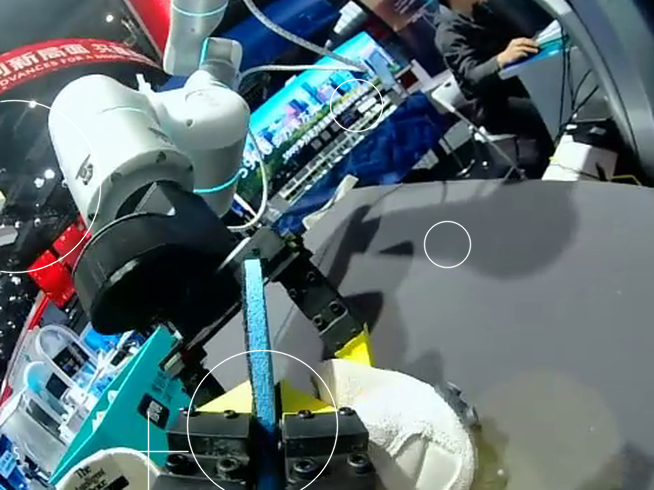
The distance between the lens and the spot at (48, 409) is 258.8 cm.
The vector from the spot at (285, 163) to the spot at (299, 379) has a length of 212.2 cm.
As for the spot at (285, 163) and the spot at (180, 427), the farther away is the spot at (285, 163).
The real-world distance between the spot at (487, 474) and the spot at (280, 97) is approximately 245.3 cm.
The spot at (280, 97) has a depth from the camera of 212.9 cm.
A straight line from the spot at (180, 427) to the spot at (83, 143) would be 21.6 cm long.
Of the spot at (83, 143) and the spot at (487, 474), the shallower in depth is the spot at (487, 474).
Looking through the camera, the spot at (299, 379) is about 32.4 cm away.
